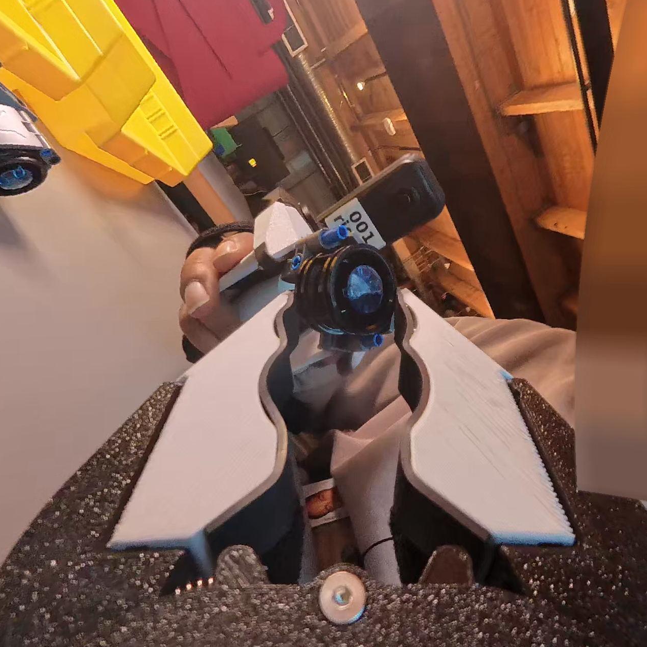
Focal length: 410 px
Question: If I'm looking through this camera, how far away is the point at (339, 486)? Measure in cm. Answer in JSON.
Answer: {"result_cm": 33.8}

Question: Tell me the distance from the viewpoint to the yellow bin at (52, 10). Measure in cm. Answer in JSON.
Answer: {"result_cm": 33.6}

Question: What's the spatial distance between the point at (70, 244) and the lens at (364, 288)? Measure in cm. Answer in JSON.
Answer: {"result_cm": 23.3}

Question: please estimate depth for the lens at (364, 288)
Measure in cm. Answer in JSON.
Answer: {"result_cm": 13.4}

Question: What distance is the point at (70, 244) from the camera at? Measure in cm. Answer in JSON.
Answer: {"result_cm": 28.2}

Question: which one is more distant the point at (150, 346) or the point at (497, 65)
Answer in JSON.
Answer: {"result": "point at (497, 65)"}

